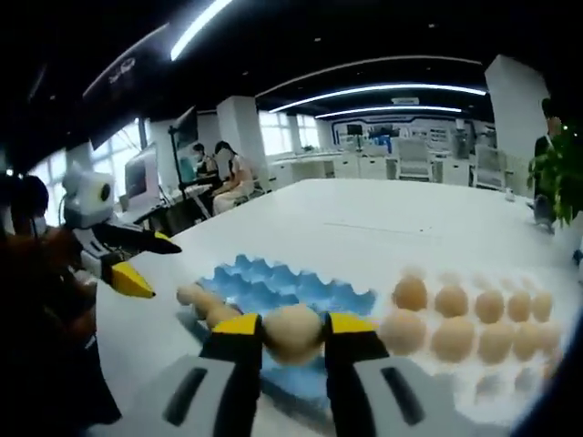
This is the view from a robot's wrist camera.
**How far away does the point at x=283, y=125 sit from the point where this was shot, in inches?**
I'd say 219.7in.

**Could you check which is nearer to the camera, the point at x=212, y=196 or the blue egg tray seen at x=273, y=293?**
It's the blue egg tray seen at x=273, y=293.

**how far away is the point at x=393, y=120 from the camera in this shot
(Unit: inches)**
Its depth is about 208.1in.

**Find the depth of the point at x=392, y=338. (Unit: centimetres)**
Close to 12.5cm.

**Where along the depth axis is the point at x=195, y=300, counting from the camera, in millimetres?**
I'd estimate 193mm.

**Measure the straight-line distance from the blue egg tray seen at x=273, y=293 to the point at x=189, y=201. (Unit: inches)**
My estimate is 80.0in.

